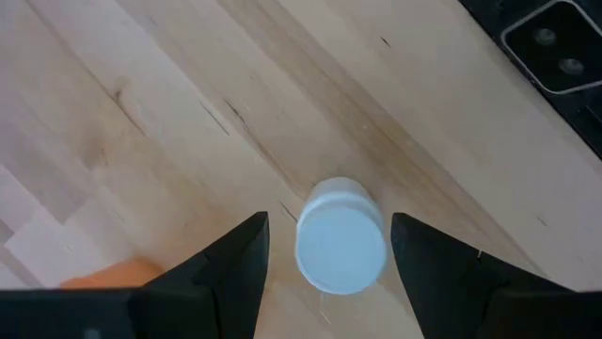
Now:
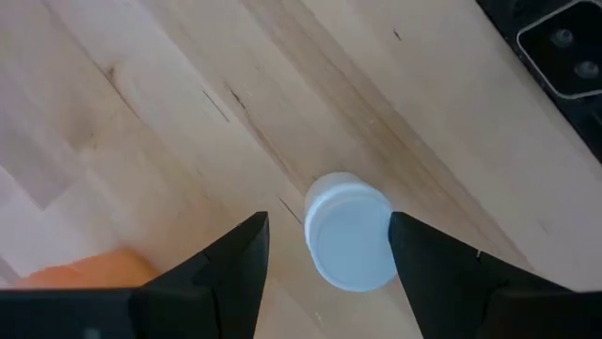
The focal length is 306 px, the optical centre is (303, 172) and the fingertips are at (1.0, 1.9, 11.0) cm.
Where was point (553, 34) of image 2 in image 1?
[536, 33]
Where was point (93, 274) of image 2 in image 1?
[107, 282]
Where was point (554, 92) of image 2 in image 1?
[544, 89]
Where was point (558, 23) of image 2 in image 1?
[538, 22]
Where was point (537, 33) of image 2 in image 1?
[521, 33]
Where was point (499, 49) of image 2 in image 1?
[488, 48]
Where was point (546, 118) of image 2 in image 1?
[540, 114]
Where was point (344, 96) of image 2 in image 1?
[339, 104]
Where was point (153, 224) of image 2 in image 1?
[164, 234]
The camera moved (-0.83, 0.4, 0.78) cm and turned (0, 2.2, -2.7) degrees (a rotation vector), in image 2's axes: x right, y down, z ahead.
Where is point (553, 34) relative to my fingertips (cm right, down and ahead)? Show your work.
Match in image 1: (536, 33)
Lens distortion: small
Corrected for the turn = (536, 33) rotated by (0, -2.2, 2.7) degrees = (524, 47)
Parallax in x = 524 - 553 = -29 px
Pixels from centre = 524 - 303 = 221 px
Depth = (focal length · move right - pixels from centre · move ahead) / parallax = (306 · (-0.83) - 221 · 0.78) / (-29) = (-253.98 - 172.38) / (-29) = -426.36 / (-29) = 14.7 cm
Right of the camera ≈ 12.2 cm
Down from the camera ≈ -6.8 cm
From the fingertips = (right, down, depth) - fingertips = (12.2, -6.8, 14.7) - (1.0, 1.9, 11.0) = (11.2, -8.7, 3.7) cm
Between the fingers? no
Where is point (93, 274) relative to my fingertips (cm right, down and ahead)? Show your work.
Match in image 1: (107, 282)
Lens distortion: small
Corrected for the turn = (107, 282) rotated by (0, -2.2, 2.7) degrees = (85, 275)
Parallax in x = 85 - 93 = -8 px, too small to triangulate
Depth by eye ≈ 15.5 cm
Right of the camera ≈ -10.8 cm
Down from the camera ≈ 5.2 cm
From the fingertips = (right, down, depth) - fingertips = (-10.8, 5.2, 15.5) - (1.0, 1.9, 11.0) = (-11.8, 3.3, 4.5) cm
Between the fingers? no
